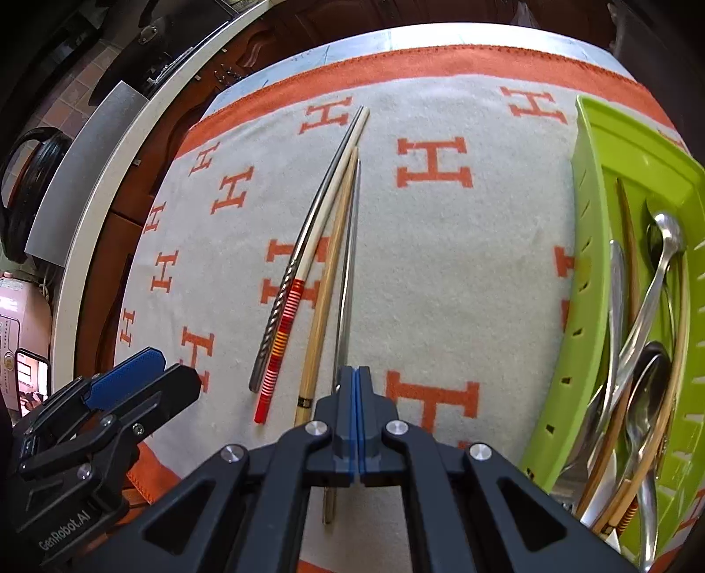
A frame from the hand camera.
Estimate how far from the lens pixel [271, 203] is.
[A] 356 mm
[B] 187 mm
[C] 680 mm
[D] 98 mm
[B]
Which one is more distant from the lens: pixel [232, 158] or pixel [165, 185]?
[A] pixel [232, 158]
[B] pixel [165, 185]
[B]
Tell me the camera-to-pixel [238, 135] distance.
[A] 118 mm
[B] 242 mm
[B]
